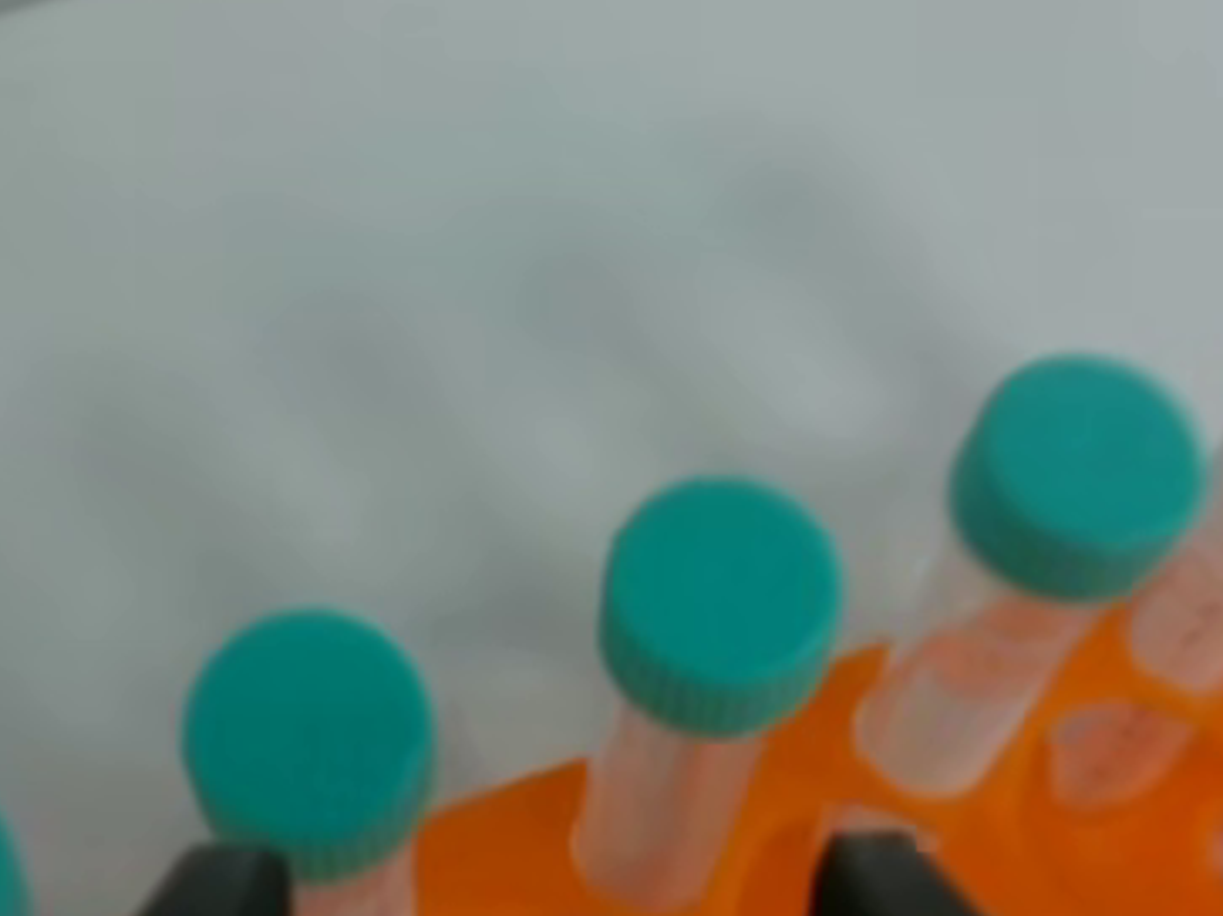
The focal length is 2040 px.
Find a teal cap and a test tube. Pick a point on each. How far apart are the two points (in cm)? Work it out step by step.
Teal cap: at (308, 712), depth: about 15.6 cm
Test tube: at (1079, 459), depth: about 17.4 cm
Difference in the image plane: about 6.7 cm
Depth difference = 17.4 - 15.6 = 1.8 cm
Distance = sqrt(difference in the image plane^2 + depth difference^2) = sqrt(6.7^2 + 1.8^2) = 6.9 cm
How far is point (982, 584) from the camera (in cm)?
18.3
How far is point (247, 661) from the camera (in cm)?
15.9
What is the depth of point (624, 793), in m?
0.19
